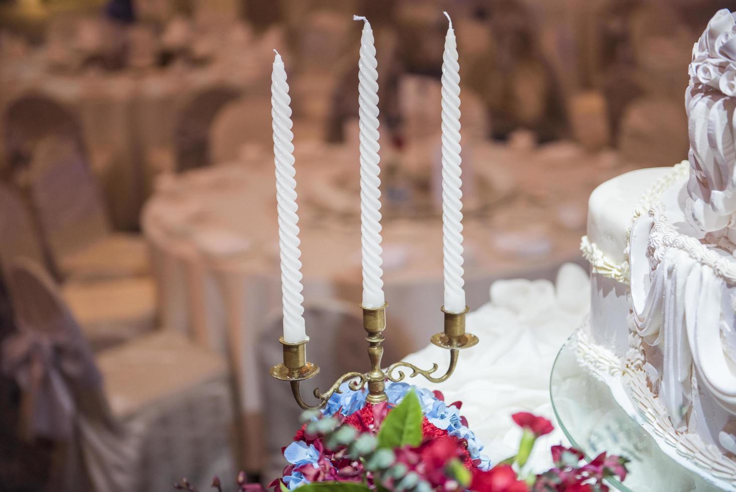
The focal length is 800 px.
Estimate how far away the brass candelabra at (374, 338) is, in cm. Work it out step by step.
Opposite edges: (270, 375), (468, 309)
Real span ≈ 26.4 cm
Span in pixels = √((468 − 270)² + (375 − 309)²) = 209 px
Depth = focal length × real span / span in pixels = 800 × 26.4 / 209 = 101.1 cm
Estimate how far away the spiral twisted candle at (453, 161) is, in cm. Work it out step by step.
Opposite edges: (449, 16), (455, 313)
Real span ≈ 34.5 cm
Span in pixels = √((455 − 449)² + (313 − 16)²) = 297 px
Depth = focal length × real span / span in pixels = 800 × 34.5 / 297 = 92.9 cm
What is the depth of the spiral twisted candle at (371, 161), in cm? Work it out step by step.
Opposite edges: (365, 18), (373, 308)
Real span ≈ 32.4 cm
Span in pixels = √((373 − 365)² + (308 − 18)²) = 290 px
Depth = focal length × real span / span in pixels = 800 × 32.4 / 290 = 89.4 cm
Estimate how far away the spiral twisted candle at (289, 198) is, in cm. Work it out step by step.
Opposite edges: (278, 52), (295, 344)
Real span ≈ 32.3 cm
Span in pixels = √((295 − 278)² + (344 − 52)²) = 292 px
Depth = focal length × real span / span in pixels = 800 × 32.3 / 292 = 88.5 cm
